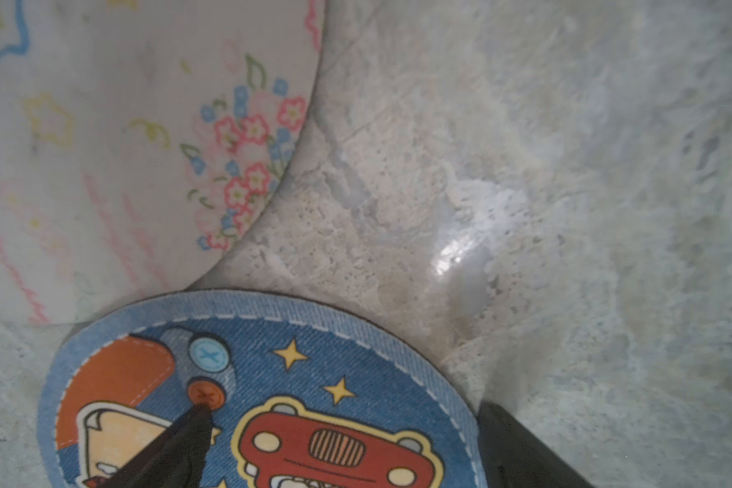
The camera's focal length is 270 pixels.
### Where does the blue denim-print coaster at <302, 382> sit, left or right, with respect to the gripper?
left

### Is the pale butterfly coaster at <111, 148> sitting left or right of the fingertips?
left

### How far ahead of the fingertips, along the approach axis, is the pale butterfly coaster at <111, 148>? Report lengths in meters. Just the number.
0.010

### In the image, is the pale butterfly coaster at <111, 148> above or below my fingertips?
above

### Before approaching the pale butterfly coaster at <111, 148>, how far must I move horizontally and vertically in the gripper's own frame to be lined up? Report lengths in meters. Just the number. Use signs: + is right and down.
[-0.060, -0.079]

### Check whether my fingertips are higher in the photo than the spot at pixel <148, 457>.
yes

